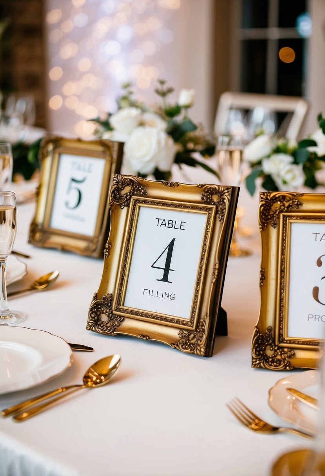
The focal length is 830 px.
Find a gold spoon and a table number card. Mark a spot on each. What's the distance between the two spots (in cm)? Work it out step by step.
Gold spoon: pixel (88, 379), depth ≈ 99.3 cm
Table number card: pixel (165, 262), depth ≈ 112.0 cm
Offset across the image ≈ 16.6 cm
Depth offset = 112.0 - 99.3 = 12.7 cm
Distance = sqrt(offset across the image^2 + depth offset^2) = sqrt(16.6^2 + 12.7^2) = 20.9 cm
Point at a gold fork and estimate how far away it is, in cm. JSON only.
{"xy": [257, 421], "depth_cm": 91.6}
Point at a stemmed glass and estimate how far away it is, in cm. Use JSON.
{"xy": [231, 176], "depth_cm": 147.7}
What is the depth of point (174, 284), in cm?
110.4
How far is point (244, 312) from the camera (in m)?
1.22
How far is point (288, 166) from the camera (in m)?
1.48
